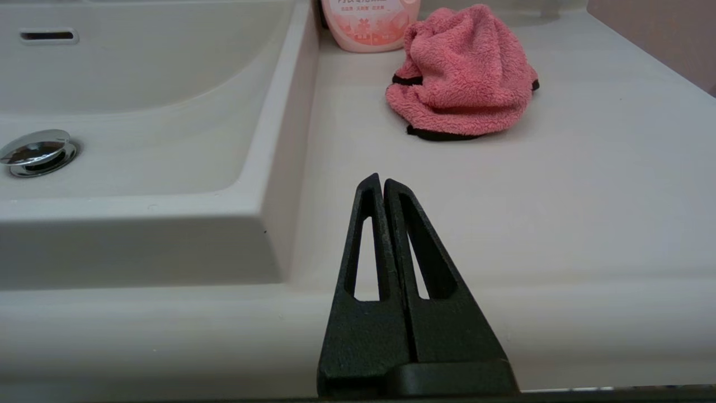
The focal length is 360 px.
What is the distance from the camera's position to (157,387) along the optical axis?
0.19 m

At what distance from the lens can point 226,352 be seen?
18.7cm

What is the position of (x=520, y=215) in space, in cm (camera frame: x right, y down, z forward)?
(10.9, 0.9, 24.3)

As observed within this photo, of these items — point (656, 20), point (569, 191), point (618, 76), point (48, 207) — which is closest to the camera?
point (48, 207)

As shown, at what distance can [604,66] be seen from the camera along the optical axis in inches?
14.84

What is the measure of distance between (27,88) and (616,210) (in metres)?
0.61

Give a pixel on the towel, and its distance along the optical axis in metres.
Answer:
(461, 70), 0.282 metres

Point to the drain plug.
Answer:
(36, 151)

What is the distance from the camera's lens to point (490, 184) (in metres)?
0.26

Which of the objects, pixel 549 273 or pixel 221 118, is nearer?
pixel 549 273

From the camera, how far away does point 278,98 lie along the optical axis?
0.25 meters

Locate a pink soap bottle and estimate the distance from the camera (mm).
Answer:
(368, 22), 395 mm

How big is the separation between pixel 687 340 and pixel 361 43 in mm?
378

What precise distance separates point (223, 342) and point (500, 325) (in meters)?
0.15

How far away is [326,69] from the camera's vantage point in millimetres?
388

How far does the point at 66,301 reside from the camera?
0.20 m

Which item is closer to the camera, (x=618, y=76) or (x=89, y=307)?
(x=89, y=307)

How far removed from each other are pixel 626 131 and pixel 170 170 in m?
0.41

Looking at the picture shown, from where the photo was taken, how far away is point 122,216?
6.86 inches

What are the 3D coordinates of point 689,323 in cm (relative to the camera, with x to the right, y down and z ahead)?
(17.7, 6.5, 19.1)
